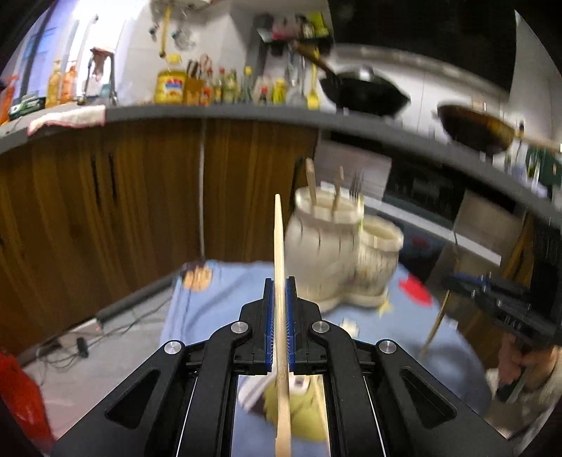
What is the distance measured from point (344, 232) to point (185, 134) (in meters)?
0.712

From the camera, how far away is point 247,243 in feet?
2.597

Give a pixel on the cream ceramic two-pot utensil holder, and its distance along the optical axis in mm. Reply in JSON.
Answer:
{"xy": [327, 246], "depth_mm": 231}

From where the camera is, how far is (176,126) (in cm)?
63.3

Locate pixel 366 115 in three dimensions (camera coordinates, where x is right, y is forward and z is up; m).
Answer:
(0.302, 0.646, 0.415)

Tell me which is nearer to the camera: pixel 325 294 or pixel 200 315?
pixel 200 315

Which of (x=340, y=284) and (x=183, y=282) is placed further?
(x=183, y=282)

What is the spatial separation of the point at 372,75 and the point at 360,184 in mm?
419

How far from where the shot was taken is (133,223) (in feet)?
2.061

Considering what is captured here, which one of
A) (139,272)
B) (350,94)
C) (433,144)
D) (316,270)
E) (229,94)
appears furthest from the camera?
(229,94)

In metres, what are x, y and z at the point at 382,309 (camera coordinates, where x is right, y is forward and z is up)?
(0.163, 0.306, -0.124)

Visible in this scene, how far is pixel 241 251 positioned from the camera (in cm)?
82.7

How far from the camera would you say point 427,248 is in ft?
1.494

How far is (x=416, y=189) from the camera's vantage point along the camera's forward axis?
419mm

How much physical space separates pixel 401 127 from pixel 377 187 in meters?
0.157

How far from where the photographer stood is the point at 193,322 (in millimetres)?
236

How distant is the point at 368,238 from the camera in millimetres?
261

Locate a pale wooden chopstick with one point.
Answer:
(279,246)

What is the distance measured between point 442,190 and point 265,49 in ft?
4.202
